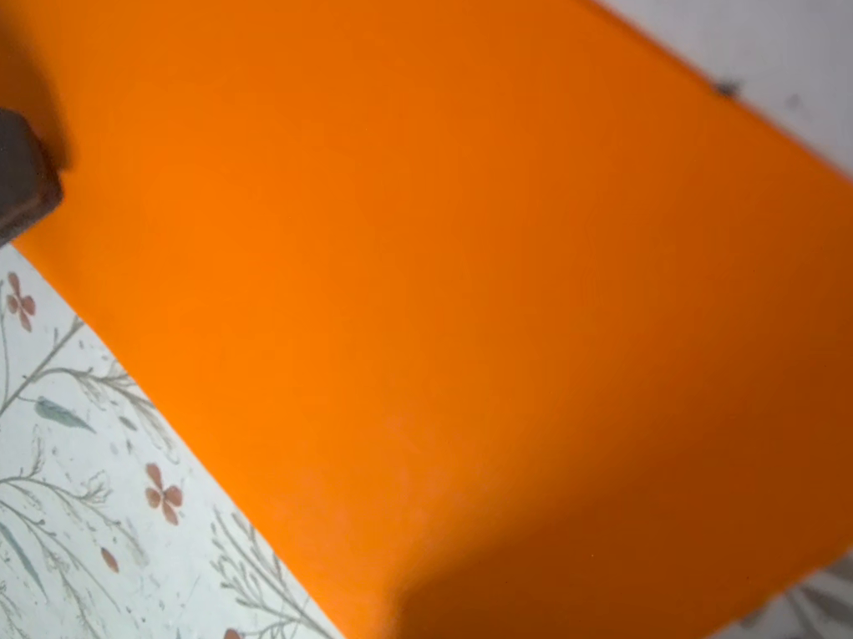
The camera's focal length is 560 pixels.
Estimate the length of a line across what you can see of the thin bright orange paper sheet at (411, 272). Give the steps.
Actual size ~ 9.7 cm
Edge pixels: (244, 508), (601, 8)
Size in the image = sqrt((601 - 244)**2 + (508 - 8)**2) = 614 px
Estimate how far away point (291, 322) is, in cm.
9.2
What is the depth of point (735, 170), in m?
0.055
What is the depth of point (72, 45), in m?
0.103
